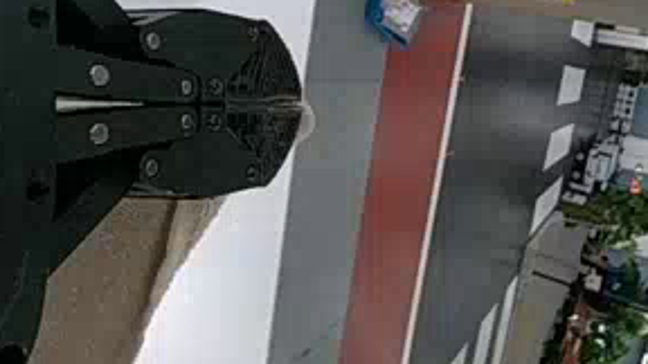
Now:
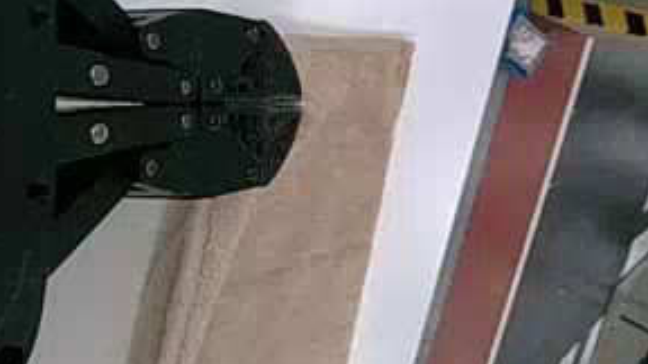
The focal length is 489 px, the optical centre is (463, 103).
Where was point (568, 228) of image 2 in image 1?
[471, 194]
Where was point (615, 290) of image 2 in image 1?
[525, 249]
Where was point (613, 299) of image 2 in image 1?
[524, 258]
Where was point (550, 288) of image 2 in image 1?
[461, 255]
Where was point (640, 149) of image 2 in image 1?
[531, 111]
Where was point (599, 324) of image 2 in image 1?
[514, 283]
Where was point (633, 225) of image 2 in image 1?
[535, 186]
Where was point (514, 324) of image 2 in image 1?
[429, 295]
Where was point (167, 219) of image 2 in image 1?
out of view
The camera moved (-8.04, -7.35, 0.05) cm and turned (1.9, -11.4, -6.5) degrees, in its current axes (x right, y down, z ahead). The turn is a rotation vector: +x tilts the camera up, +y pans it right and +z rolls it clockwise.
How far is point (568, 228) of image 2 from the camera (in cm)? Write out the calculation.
Match in image 1: (471, 194)
Lens distortion: small
With the camera's turn undone = (471, 194) rotated by (-1.9, 11.4, 6.5) degrees = (558, 219)
Disparity in x = 558 - 568 = -10 px
Pixels from centre = 558 - 463 = 95 px
Depth = (focal length · move right - pixels from centre · move ahead) / disparity = (489 · (-8.04) - 95 · 0.05) / (-10) = (-3931.56 - 4.75) / (-10) = -3936.31 / (-10) = 393.6 cm
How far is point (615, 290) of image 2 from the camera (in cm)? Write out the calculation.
Match in image 1: (525, 249)
Lens distortion: small
With the camera's turn undone = (525, 249) rotated by (-1.9, 11.4, 6.5) degrees = (610, 286)
Disparity in x = 610 - 615 = -5 px, too small to triangulate
Estimated depth ≈ 627.7 cm
